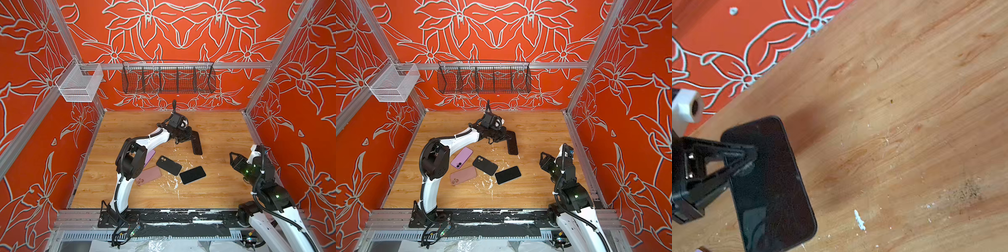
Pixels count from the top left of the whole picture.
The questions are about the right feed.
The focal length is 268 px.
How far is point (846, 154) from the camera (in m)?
0.40
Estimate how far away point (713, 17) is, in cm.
57.6
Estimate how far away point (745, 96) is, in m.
0.67
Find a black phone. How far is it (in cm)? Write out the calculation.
Position in the image: (773, 193)
Endpoints: (745, 123), (785, 251)
Apparent size = √((785 − 745)² + (251 − 123)²) = 134 px
Physical size ≈ 14.9 cm
Depth = focal length × physical size / apparent size = 268 × 14.9 / 134 = 29.8 cm
